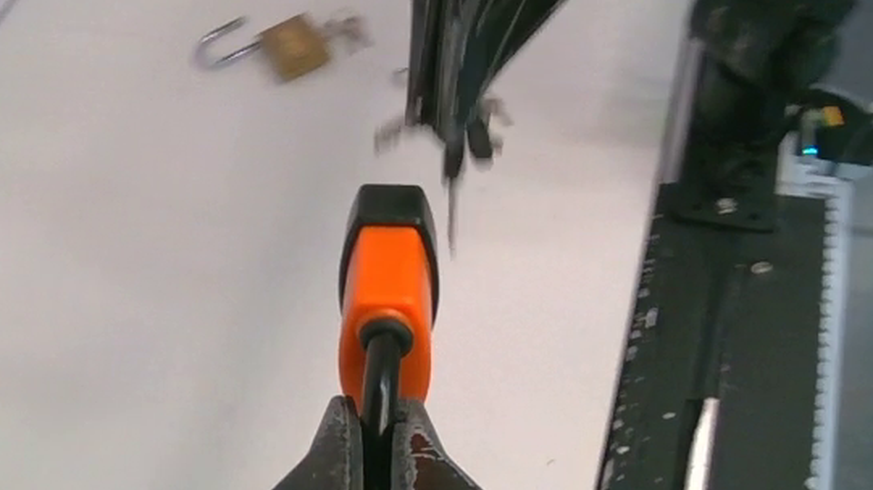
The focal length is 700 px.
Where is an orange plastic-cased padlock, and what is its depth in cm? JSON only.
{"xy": [388, 269], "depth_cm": 14.4}
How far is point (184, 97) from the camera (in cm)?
66.6
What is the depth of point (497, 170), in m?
0.566
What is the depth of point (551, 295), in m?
0.507
